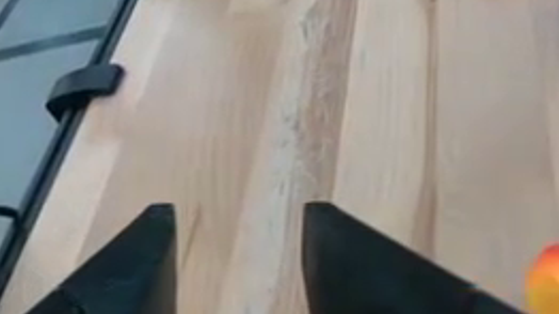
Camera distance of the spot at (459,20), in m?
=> About 0.383 meters
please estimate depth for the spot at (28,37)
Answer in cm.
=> About 240.6 centimeters
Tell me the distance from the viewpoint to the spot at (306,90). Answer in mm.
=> About 389 millimeters
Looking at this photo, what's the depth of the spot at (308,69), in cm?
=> About 40.1 centimeters
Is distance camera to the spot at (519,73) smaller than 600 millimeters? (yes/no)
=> Yes
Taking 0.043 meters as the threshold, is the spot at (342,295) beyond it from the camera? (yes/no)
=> Yes
